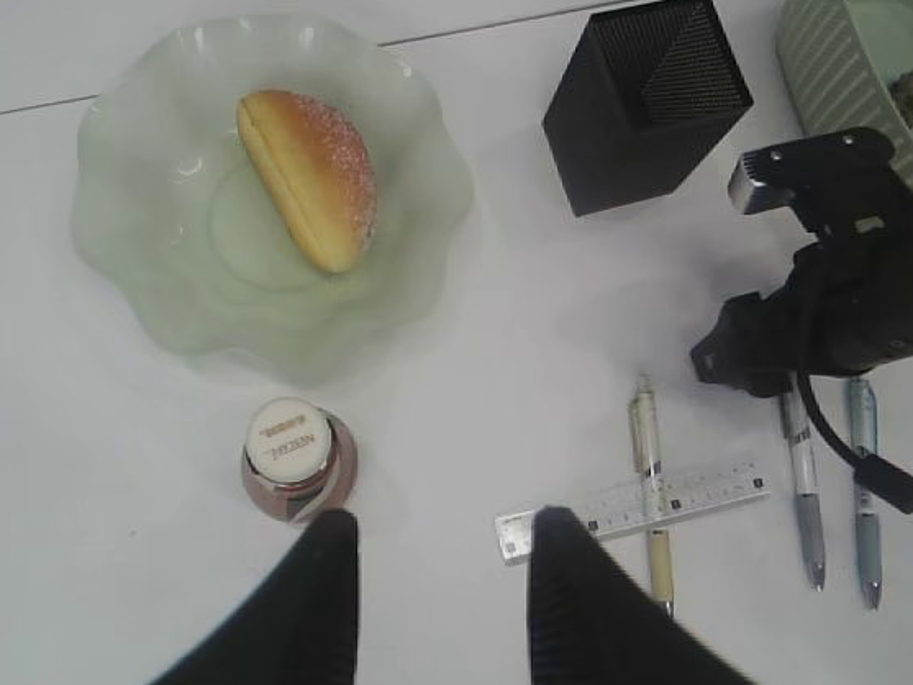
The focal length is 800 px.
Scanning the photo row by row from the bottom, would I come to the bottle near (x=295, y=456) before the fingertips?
No.
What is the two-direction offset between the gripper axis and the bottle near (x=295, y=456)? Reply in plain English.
The sideways and vertical offset from the gripper's axis to the bottle near (x=295, y=456) is 5.5 cm left and 7.4 cm down.
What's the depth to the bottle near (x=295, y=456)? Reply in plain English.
The bottle near (x=295, y=456) sits 30.7 cm from the camera.
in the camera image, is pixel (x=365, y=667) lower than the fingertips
Yes.
